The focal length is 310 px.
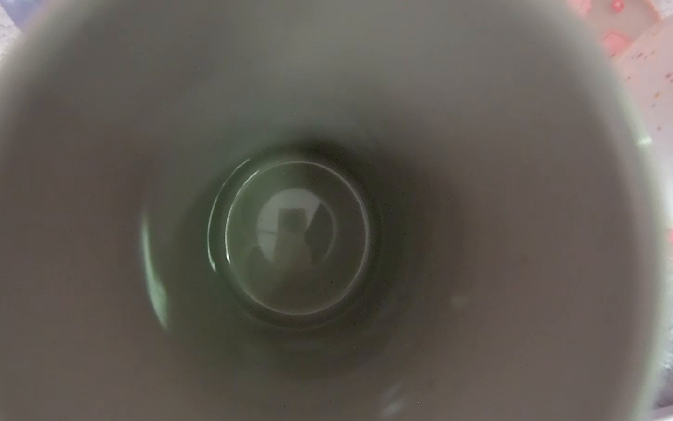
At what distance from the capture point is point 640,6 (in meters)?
0.193

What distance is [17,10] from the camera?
0.328 ft

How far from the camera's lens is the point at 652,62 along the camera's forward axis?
13.2 cm

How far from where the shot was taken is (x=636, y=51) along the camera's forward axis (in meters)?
0.144

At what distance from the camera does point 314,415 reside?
78 millimetres

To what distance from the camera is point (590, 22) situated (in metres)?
0.190

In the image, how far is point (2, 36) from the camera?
170 mm

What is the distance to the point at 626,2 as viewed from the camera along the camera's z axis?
192 millimetres

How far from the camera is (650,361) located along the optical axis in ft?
0.169
